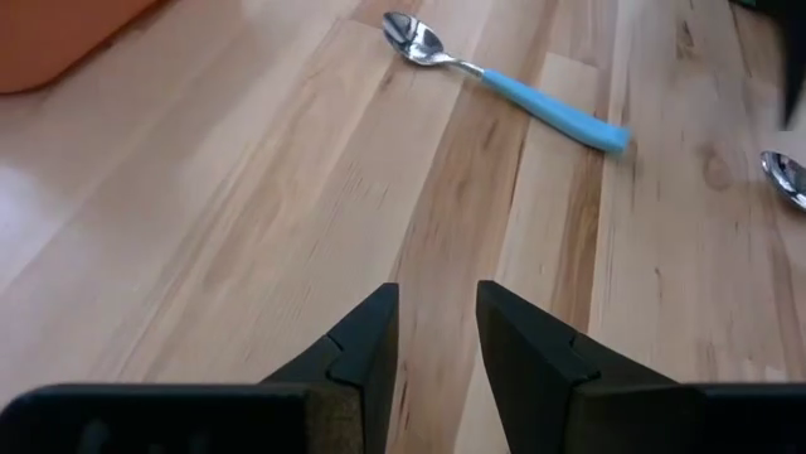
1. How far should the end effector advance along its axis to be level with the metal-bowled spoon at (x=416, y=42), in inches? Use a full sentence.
The remaining forward travel before the fingers are even with the metal-bowled spoon at (x=416, y=42) is 6.5 inches.
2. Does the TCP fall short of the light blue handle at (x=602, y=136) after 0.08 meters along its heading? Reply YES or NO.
YES
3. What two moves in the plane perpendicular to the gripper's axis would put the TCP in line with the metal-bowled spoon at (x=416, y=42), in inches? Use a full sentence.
Aligning the claw with the metal-bowled spoon at (x=416, y=42) in the gripper frame takes 0.2 inches to the left and 3.1 inches up.
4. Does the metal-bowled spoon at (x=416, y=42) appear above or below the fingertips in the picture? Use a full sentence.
In the picture, the metal-bowled spoon at (x=416, y=42) is above the fingertips.
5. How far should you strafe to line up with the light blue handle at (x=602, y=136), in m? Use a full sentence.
With respect to the gripper tips, the lateral displacement of the light blue handle at (x=602, y=136) is 0.095 meters to the right.
